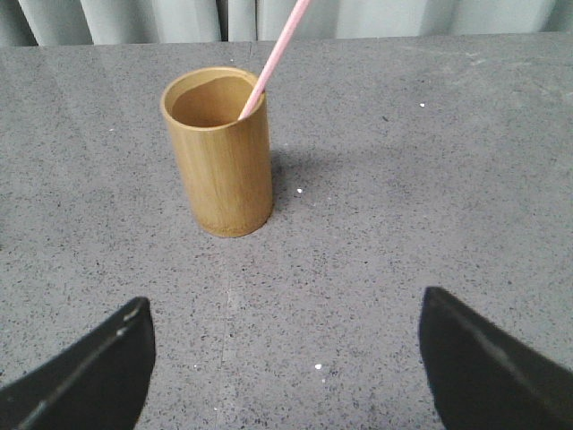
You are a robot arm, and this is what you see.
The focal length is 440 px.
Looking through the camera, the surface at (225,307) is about 36.3 cm away.
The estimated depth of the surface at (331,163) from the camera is 47.6 cm.
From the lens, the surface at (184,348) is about 34.1 cm away.
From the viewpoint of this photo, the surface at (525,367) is 7.6 cm away.
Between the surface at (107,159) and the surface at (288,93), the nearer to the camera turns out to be the surface at (107,159).
